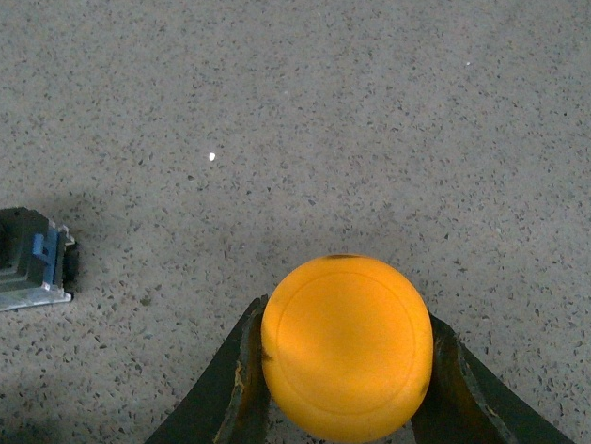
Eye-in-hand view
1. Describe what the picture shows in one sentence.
A round, glossy orange object sits between dark gripper fingers above a speckled grey surface, with part of a small dark and metallic device at the left edge.
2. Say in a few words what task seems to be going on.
Gripping a round orange object
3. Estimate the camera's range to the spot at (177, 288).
16.5 cm.
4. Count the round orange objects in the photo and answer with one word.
One
